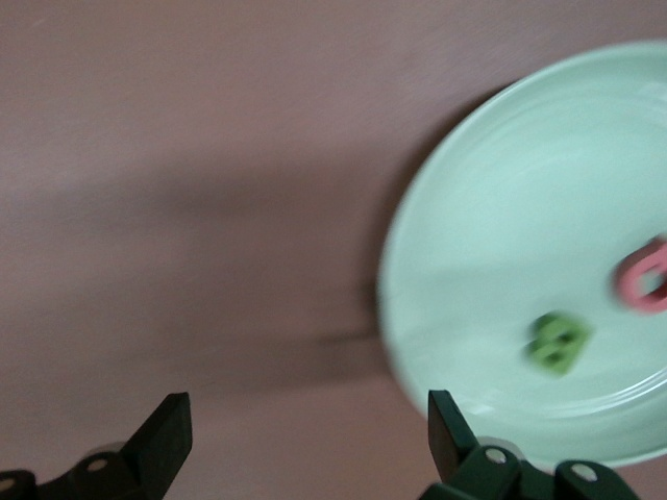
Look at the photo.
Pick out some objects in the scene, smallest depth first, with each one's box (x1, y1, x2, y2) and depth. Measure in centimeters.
- light green plate: [379, 42, 667, 468]; 19.1 cm
- pink plastic letter: [615, 238, 667, 314]; 19.1 cm

